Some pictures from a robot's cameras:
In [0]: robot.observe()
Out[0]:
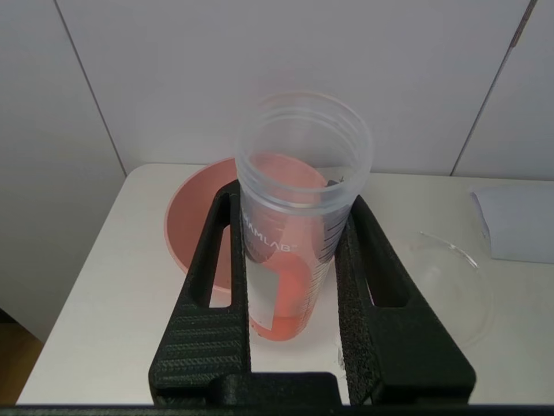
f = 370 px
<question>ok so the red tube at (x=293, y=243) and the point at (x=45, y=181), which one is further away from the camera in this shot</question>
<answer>the point at (x=45, y=181)</answer>
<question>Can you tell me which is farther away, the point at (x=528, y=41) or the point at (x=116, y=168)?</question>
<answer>the point at (x=116, y=168)</answer>
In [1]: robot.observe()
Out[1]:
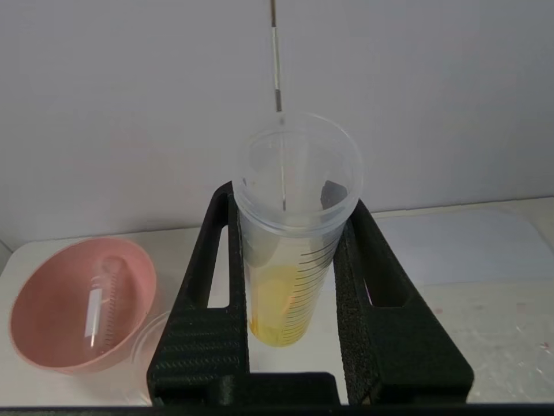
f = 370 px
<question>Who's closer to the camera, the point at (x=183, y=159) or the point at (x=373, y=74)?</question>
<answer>the point at (x=373, y=74)</answer>
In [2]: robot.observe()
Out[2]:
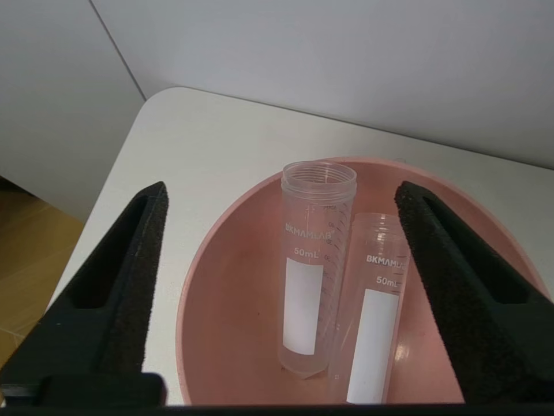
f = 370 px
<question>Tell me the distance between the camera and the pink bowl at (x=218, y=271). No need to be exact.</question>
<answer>18 centimeters</answer>
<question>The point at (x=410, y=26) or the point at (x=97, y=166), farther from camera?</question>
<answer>the point at (x=97, y=166)</answer>
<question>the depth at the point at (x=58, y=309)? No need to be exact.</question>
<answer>7 centimeters</answer>
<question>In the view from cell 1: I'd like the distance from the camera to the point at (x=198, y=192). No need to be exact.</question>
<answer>47 centimeters</answer>
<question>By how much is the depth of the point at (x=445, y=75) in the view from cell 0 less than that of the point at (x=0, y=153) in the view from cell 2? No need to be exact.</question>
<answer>18 centimeters</answer>
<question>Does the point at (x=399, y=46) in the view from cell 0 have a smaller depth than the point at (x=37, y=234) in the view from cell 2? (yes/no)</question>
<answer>yes</answer>
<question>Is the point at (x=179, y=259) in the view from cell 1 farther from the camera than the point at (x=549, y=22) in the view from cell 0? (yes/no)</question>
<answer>yes</answer>
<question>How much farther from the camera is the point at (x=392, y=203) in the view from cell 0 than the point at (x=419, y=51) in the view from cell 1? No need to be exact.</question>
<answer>7 centimeters</answer>
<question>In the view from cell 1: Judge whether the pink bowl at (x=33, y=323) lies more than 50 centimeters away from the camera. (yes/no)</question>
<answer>no</answer>
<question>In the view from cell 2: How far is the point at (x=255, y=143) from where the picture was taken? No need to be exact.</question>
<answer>26 centimeters</answer>
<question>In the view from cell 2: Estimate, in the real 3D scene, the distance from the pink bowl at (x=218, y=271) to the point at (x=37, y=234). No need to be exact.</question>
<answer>107 centimeters</answer>
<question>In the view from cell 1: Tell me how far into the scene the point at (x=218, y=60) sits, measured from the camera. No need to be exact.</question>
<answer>34 centimeters</answer>
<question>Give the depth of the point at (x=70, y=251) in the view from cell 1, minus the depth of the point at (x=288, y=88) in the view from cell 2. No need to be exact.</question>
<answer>17 centimeters</answer>
